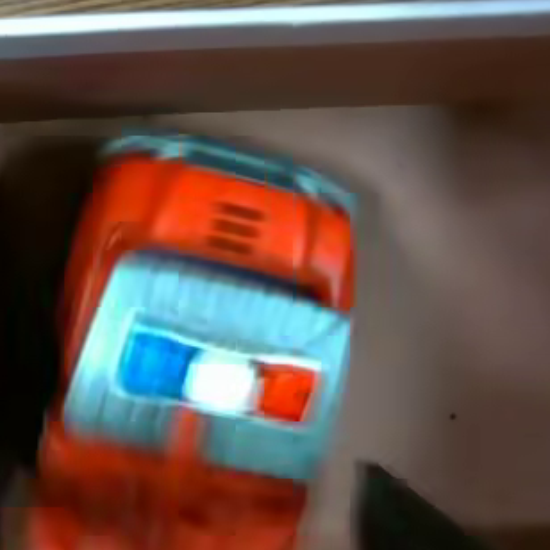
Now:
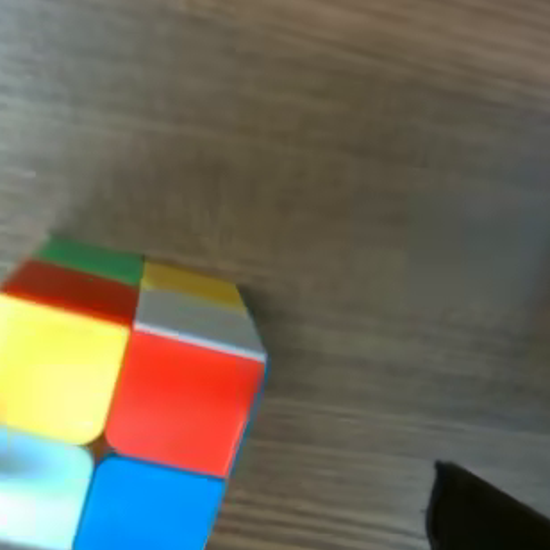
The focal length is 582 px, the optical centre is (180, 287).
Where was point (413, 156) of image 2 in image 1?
out of view
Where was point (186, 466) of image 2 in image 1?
out of view
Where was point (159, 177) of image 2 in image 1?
out of view
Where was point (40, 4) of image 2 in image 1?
out of view
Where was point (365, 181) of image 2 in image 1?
out of view
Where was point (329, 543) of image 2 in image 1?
out of view
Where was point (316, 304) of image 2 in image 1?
out of view
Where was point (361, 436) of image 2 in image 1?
out of view
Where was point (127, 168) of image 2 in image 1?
out of view
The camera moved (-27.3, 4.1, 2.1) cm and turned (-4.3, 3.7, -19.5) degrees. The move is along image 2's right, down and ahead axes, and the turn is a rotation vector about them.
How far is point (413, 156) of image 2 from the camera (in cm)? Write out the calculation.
In image 1: out of view, so can't triangulate
Estimated depth ~ 14.0 cm
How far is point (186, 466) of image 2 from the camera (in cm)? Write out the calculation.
In image 1: out of view, so can't triangulate
Estimated depth ~ 10.3 cm
